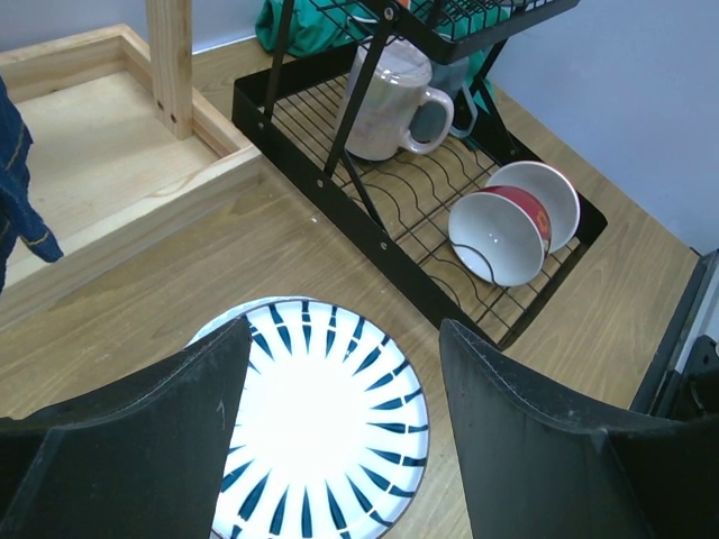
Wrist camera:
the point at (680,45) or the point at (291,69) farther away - The point at (680,45).
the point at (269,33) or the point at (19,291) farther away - The point at (269,33).
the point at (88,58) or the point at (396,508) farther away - The point at (88,58).
